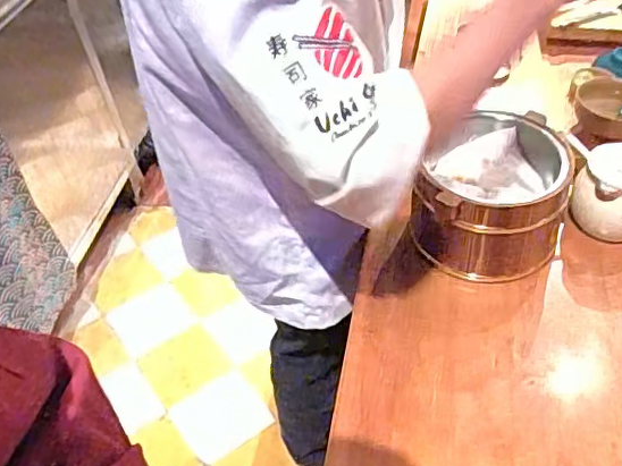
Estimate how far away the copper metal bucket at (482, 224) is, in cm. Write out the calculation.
Opposite edges: (491, 110), (491, 283)
True size ~ 22.0 cm
Size in the image = 283 - 110 = 173 px
Focal length ~ 640 px
Depth = focal length * true size / size in the image = 640 * 22.0 / 173 = 81.4 cm
